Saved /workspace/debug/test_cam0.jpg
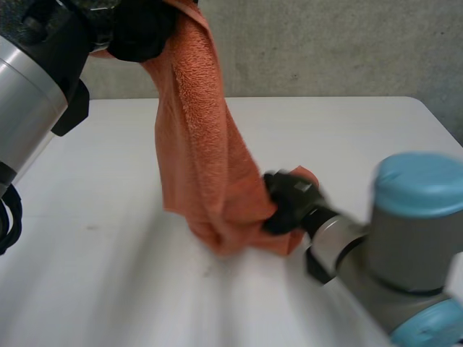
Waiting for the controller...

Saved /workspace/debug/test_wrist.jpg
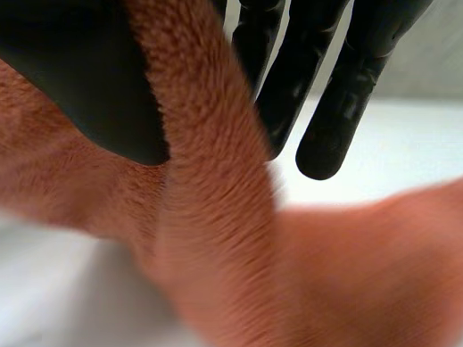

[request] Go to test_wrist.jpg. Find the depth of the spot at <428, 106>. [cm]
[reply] 58.0 centimetres.
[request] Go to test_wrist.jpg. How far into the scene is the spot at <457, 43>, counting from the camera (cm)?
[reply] 59.9 centimetres.
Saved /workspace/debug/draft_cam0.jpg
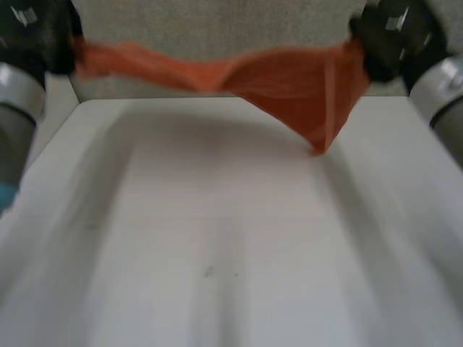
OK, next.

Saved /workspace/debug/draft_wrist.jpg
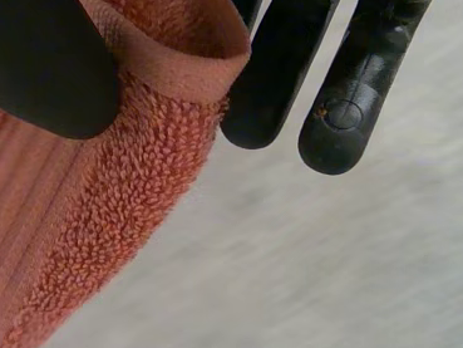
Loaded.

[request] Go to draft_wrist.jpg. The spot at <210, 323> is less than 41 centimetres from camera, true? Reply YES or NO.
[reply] NO.
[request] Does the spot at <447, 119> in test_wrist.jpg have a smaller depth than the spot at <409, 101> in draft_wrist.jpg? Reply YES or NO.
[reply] YES.
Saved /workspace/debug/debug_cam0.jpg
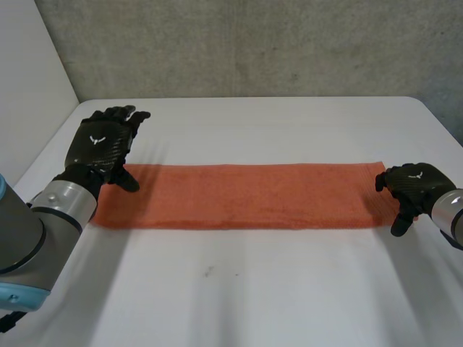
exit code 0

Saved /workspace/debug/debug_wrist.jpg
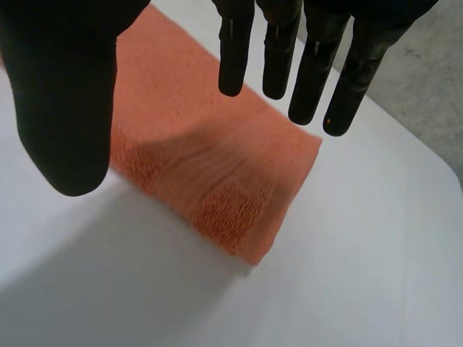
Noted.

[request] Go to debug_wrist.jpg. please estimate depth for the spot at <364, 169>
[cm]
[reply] 35.2 centimetres.
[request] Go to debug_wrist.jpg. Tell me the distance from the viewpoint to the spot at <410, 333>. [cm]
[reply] 22.0 centimetres.
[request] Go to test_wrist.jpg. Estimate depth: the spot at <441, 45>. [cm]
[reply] 61.0 centimetres.
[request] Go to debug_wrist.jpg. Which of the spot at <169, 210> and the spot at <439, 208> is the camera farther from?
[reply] The spot at <439, 208>.
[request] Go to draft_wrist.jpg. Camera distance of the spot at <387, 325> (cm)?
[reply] 57.5 centimetres.
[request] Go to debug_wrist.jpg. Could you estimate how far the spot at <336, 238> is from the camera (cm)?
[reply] 24.4 centimetres.
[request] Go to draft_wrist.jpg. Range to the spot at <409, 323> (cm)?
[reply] 57.5 centimetres.
